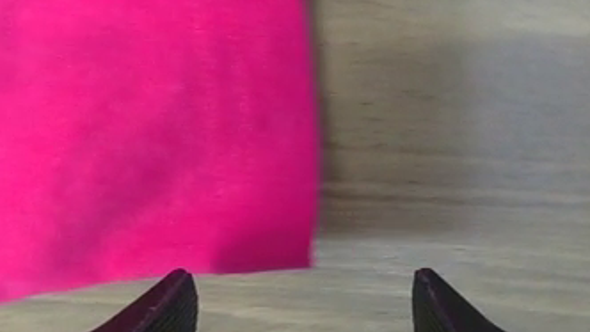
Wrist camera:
left or right of the jaws: the crimson fabric at [32, 73]
left
How far should I advance the hand so its fingertips are level with the crimson fabric at [32, 73]? (Unit: cm)
3.7 centimeters
